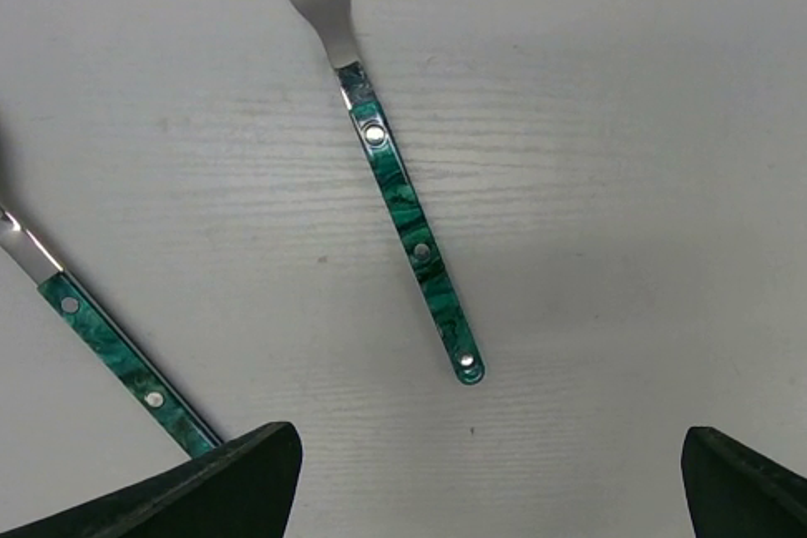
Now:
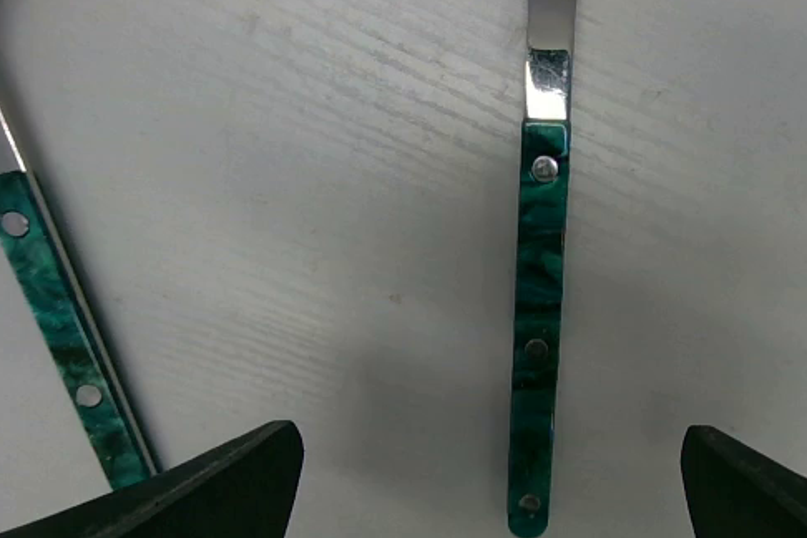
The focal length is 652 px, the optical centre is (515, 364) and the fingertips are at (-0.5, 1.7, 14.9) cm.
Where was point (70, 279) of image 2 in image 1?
[116, 329]
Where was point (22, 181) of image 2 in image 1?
[65, 277]
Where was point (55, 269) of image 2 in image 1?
[105, 324]
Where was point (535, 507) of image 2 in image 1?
[471, 362]
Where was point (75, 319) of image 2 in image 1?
[129, 352]
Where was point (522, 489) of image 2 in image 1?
[456, 348]
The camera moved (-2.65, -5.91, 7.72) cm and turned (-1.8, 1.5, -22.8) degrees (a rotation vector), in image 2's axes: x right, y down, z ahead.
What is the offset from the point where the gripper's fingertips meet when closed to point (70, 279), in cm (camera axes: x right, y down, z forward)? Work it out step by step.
Match in image 1: (116, 329)
Lens distortion: small
Corrected for the turn = (116, 329) rotated by (1.8, -1.5, 22.8) degrees = (140, 149)
Disparity in y = 149 - 279 = -130 px
Pixels from centre = 149 - 364 = -215 px
Depth = (focal length × move down - pixels from centre × move ahead) / disparity = (652 × (-5.91) - (-215) × 7.72) / (-130) = (-3853.32 - (-1659.8)) / (-130) = -2193.52 / (-130) = 16.9 cm
Right of the camera = (x - centre x) × depth / focal length = (70 - 515) × 16.9 / 652 = -11.5 cm
Down from the camera = (y - centre y) × depth / focal length = (279 - 364) × 16.9 / 652 = -2.2 cm
Offset = (right, down, depth) - fingertips = (-11.5, -2.2, 16.9) - (-0.5, 1.7, 14.9) = (-11.0, -3.9, 2.0) cm
Would closing now pinch that exact spot? no
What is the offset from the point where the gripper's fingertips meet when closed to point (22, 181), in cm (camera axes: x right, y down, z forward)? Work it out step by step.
Match in image 1: (65, 277)
Lens distortion: small
Corrected for the turn = (65, 277) rotated by (1.8, -1.5, 22.8) degrees = (111, 79)
Disparity in y = 79 - 181 = -102 px
Pixels from centre = 79 - 364 = -285 px
Depth = (focal length × move down - pixels from centre × move ahead) / disparity = (652 × (-5.91) - (-285) × 7.72) / (-102) = (-3853.32 - (-2200.2)) / (-102) = -1653.12 / (-102) = 16.2 cm
Right of the camera ≈ -12.5 cm
Down from the camera ≈ -4.6 cm
Offset = (right, down, depth) - fingertips = (-12.5, -4.6, 16.2) - (-0.5, 1.7, 14.9) = (-12.0, -6.3, 1.3) cm
Would closing now pinch that exact spot? no
